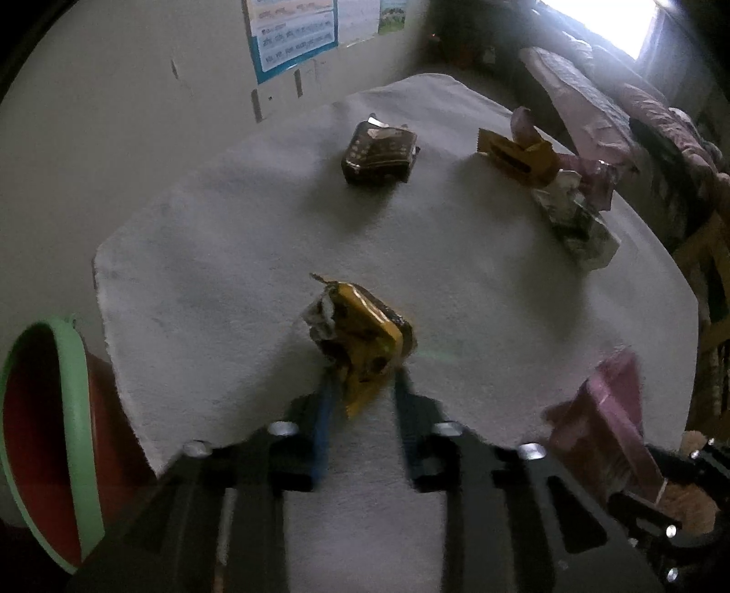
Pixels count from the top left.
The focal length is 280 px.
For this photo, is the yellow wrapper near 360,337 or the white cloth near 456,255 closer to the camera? yellow wrapper
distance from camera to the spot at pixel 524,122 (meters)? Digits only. 0.186
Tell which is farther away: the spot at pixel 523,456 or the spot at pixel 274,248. spot at pixel 274,248
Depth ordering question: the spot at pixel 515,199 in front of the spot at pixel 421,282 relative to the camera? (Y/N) N.
